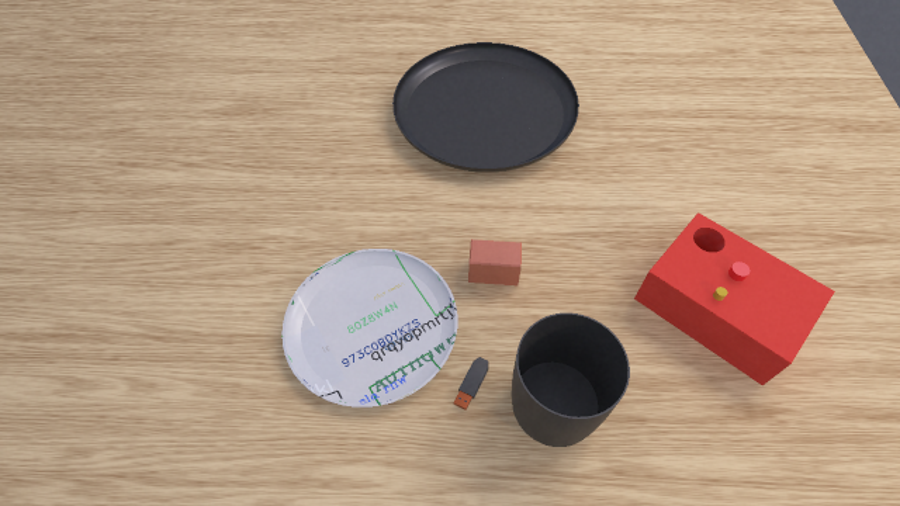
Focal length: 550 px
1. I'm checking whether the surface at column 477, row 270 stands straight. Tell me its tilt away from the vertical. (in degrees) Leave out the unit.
1
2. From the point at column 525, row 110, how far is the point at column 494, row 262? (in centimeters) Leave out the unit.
24.5
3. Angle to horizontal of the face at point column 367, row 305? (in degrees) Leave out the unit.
0
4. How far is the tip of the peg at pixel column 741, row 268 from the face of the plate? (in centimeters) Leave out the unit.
0.9
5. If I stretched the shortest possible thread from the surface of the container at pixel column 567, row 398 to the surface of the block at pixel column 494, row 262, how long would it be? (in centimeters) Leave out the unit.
7.8
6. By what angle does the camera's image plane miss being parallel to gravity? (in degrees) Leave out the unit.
56
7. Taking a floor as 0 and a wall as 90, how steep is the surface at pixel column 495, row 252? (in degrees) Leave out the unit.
0
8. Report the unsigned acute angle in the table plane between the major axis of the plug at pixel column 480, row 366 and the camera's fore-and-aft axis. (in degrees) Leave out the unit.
29
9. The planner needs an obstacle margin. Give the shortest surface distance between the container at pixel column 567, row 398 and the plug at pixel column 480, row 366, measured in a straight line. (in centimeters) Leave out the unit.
2.6
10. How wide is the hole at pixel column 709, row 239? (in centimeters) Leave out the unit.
2.8
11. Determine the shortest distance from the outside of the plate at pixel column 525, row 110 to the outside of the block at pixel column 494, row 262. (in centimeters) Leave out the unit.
10.3
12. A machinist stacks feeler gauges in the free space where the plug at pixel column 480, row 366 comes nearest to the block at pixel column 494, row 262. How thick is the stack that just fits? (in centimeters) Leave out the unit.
7.8
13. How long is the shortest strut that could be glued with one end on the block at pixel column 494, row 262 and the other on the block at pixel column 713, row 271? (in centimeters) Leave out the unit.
11.0
